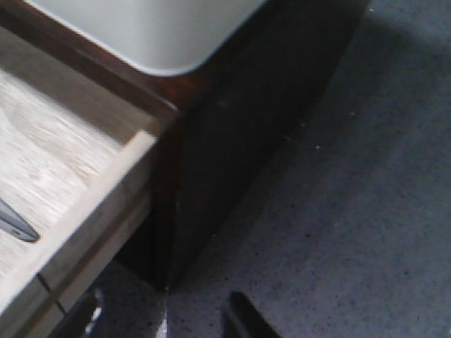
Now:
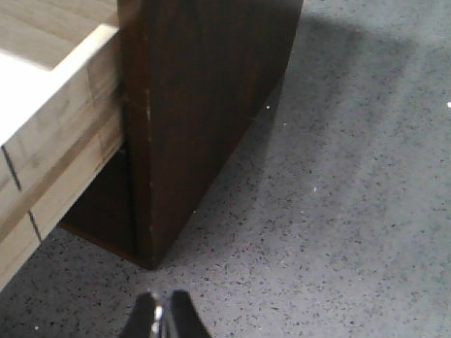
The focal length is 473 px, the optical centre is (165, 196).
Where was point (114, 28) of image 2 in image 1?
[152, 137]
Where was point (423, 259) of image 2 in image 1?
[428, 314]
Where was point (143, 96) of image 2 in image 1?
[171, 193]
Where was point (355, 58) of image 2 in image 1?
[404, 74]
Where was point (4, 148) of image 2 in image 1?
[39, 274]
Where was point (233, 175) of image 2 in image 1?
[257, 200]
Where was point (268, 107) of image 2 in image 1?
[304, 125]
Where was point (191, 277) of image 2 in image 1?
[203, 305]
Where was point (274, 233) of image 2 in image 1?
[289, 268]
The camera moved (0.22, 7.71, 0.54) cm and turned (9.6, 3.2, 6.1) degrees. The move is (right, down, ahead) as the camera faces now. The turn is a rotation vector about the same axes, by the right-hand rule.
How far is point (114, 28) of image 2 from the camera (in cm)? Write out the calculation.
Match in image 1: (152, 137)
Lens distortion: small
Without the rotation = (152, 137) rotated by (-9.6, -3.2, -6.1) degrees = (124, 219)
Disparity in y = 219 − 28 = 191 px
Pixels from centre = 219 − 196 = 23 px
Depth = (focal length × move down − pixels from centre × move ahead) ÷ disparity = (473 × 7.71 − 23 × 0.54) ÷ 191 = (3646.83 − 12.42) ÷ 191 = 3634.41 ÷ 191 = 19.0 cm
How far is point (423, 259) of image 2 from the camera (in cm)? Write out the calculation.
Match in image 1: (428, 314)
Lens distortion: small
Without the rotation = (428, 314) rotated by (-9.6, -3.2, -6.1) degrees = (422, 369)
Disparity in y = 369 − 259 = 110 px
Pixels from centre = 369 − 196 = 173 px
Depth = (focal length × move down − pixels from centre × move ahead) ÷ disparity = (473 × 7.71 − 173 × 0.54) ÷ 110 = (3646.83 − 93.42) ÷ 110 = 3553.41 ÷ 110 = 32.3 cm
